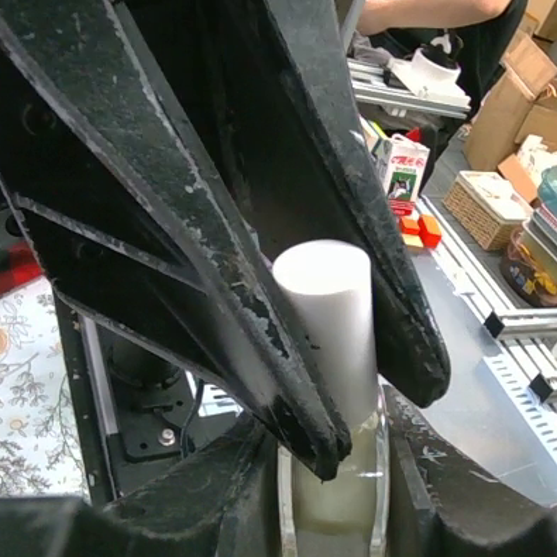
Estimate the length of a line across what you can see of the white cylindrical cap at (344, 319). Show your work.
Physical span ~ 2.8 cm
Edge pixels: (309, 241), (376, 389)
Span in pixels = sqrt((376 - 309)**2 + (389 - 241)**2) = 162 px
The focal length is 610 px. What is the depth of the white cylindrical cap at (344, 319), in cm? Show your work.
Depth = focal length * physical span / span in pixels = 610 * 2.8 / 162 = 10.5 cm
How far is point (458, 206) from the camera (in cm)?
295.6
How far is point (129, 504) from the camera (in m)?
0.078
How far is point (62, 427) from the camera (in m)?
0.510
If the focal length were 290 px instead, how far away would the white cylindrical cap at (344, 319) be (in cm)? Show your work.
Depth = focal length * physical span / span in pixels = 290 * 2.8 / 162 = 5.0 cm
